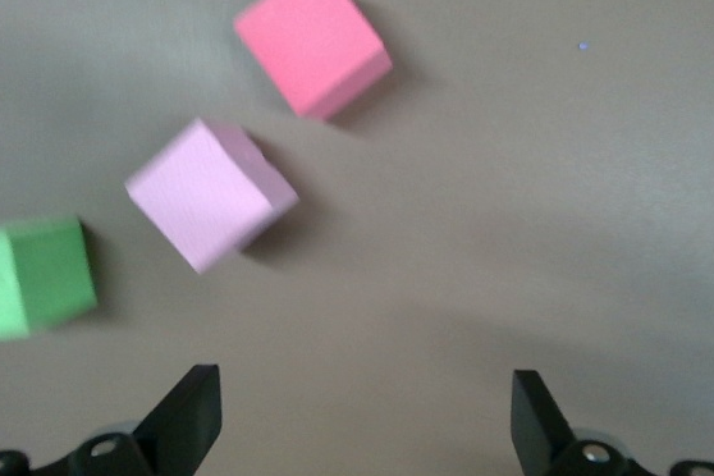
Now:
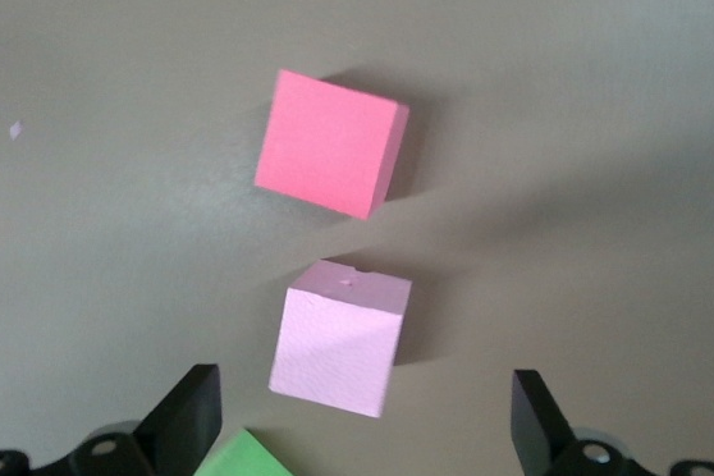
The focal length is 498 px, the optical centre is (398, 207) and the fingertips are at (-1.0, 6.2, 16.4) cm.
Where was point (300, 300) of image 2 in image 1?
[202, 137]
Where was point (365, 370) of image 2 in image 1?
[213, 228]
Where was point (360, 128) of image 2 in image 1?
[342, 44]
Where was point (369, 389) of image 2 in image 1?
[206, 245]
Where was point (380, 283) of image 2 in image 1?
[273, 176]
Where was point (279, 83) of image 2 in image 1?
out of view
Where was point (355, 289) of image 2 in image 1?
[251, 165]
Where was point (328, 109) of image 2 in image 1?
[329, 10]
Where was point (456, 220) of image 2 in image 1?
[366, 174]
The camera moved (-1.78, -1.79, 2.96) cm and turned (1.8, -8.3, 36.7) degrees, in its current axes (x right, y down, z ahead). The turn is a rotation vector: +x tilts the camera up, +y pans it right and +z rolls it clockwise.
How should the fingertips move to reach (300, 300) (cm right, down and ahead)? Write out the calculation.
Same point in image 1: (202, 137)
Lens distortion: small
With the camera's turn undone = (202, 137) rotated by (-1.8, 8.3, -36.7) degrees = (279, 258)
Shift in y = 258 − 300 = -42 px
Pixels from centre = 258 − 207 = 51 px
Depth = (focal length × move down − pixels from centre × move ahead) ÷ shift = (498 × (-1.79) − 51 × 2.96) ÷ (-42) = (-891.42 − 150.96) ÷ (-42) = -1042.38 ÷ (-42) = 24.8 cm
Right of the camera = (x − centre x) × depth ÷ focal length = (300 − 398) × 24.8 ÷ 498 = -4.9 cm
Down from the camera = (y − centre y) × depth ÷ focal length = (300 − 207) × 24.8 ÷ 498 = 4.6 cm
From the fingertips = (right, down, depth) − fingertips = (-4.9, 4.6, 24.8) − (-1.0, 6.2, 16.4) = (-3.9, -1.6, 8.4) cm
Is that point where the fingertips would close? no
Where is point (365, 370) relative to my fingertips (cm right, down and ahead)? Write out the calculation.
Same point in image 1: (213, 228)
Lens distortion: small
With the camera's turn undone = (213, 228) rotated by (-1.8, 8.3, -36.7) degrees = (338, 323)
Shift in y = 323 − 370 = -47 px
Pixels from centre = 323 − 207 = 116 px
Depth = (focal length × move down − pixels from centre × move ahead) ÷ shift = (498 × (-1.79) − 116 × 2.96) ÷ (-47) = (-891.42 − 343.36) ÷ (-47) = -1234.78 ÷ (-47) = 26.3 cm
Right of the camera = (x − centre x) × depth ÷ focal length = (365 − 398) × 26.3 ÷ 498 = -1.7 cm
Down from the camera = (y − centre y) × depth ÷ focal length = (370 − 207) × 26.3 ÷ 498 = 8.6 cm
From the fingertips = (right, down, depth) − fingertips = (-1.7, 8.6, 26.3) − (-1.0, 6.2, 16.4) = (-0.7, 2.4, 9.9) cm
Is that point where the fingertips would close? no
